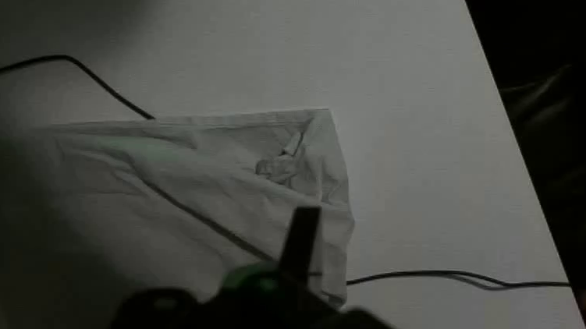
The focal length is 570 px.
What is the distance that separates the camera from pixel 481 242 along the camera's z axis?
55.0 centimetres

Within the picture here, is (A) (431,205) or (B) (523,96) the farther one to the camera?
(B) (523,96)

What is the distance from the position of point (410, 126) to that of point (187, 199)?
0.218m

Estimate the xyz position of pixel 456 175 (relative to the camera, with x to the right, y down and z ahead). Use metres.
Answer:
(0.155, 0.010, 0.528)

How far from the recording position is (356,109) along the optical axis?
0.520m

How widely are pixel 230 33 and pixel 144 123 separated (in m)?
0.117

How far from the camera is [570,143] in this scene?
2.543 feet

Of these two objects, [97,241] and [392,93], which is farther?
[97,241]

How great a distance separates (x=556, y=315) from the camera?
0.569 metres

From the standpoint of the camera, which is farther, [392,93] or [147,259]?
[147,259]

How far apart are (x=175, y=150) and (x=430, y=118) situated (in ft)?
0.773

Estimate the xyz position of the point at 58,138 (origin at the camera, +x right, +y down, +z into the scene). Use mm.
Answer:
(-215, -24, 563)

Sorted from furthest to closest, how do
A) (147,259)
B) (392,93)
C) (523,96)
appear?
1. (523,96)
2. (147,259)
3. (392,93)

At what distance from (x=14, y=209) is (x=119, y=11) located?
0.230 metres

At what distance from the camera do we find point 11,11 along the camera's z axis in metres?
0.534

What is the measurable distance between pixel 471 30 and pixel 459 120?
81 mm

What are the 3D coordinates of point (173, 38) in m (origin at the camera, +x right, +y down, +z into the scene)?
(-0.103, -0.111, 0.522)

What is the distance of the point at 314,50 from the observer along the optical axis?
50.8 cm

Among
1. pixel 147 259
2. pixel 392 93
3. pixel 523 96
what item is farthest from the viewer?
pixel 523 96

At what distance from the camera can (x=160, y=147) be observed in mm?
543

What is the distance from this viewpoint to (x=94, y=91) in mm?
550

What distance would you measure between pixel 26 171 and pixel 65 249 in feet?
0.281

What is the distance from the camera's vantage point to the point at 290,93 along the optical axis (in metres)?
0.524
